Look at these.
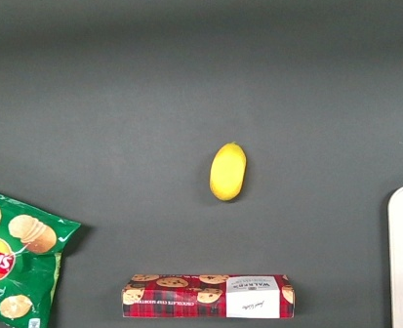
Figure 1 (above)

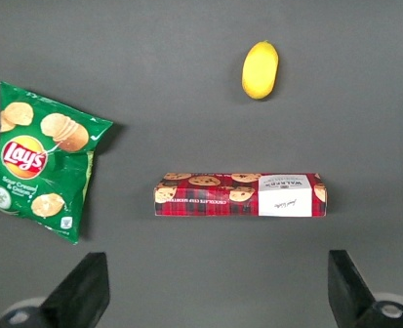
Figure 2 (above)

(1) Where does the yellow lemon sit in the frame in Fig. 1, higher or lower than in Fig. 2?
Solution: Lower
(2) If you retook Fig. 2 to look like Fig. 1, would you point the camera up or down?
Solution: Up
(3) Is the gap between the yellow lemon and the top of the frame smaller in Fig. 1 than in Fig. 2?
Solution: No
